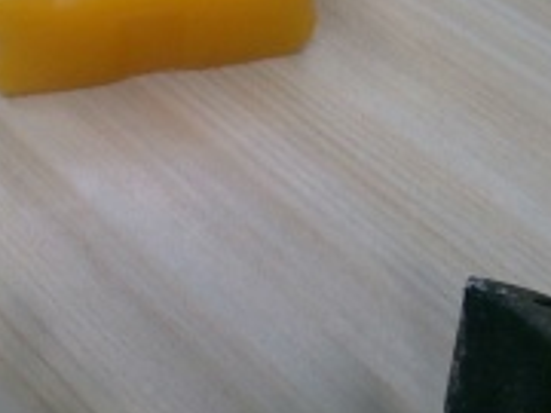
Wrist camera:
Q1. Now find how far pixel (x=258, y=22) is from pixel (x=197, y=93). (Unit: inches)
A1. Roughly 0.8 inches.

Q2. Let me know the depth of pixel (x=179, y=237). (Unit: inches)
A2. Around 5.1 inches.

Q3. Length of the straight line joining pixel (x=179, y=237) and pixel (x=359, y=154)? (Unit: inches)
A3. About 1.7 inches.

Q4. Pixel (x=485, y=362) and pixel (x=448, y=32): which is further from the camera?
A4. Pixel (x=448, y=32) sits farther back.

